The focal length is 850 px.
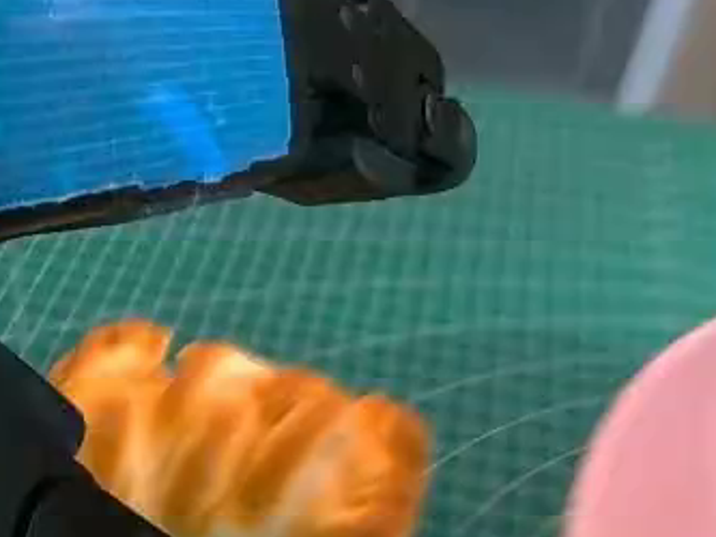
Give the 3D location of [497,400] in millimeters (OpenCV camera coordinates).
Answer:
(46, 44, 283)

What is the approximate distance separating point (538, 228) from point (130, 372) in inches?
7.03

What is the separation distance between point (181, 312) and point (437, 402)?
9.6 centimetres

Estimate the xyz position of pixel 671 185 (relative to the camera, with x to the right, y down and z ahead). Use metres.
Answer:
(0.131, -0.034, 0.365)

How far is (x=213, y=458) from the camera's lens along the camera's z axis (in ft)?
0.72

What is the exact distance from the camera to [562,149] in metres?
0.38

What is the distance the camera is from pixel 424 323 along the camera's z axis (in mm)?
304

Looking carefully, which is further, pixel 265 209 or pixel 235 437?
pixel 265 209

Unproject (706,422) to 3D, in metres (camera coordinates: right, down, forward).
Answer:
(0.078, 0.035, 0.193)

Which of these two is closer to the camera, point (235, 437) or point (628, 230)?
point (235, 437)

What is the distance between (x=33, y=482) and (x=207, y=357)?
0.506ft

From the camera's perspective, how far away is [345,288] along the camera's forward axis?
31.4cm

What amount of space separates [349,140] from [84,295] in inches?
8.55

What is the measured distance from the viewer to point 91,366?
235 mm

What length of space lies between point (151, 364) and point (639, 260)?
19.3cm

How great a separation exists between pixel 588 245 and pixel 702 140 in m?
0.09

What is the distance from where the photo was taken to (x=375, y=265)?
1.060 ft

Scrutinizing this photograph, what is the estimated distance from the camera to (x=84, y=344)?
0.792ft

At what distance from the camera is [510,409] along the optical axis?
0.28m

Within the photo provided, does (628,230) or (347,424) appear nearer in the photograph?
(347,424)

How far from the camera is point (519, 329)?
0.30 meters
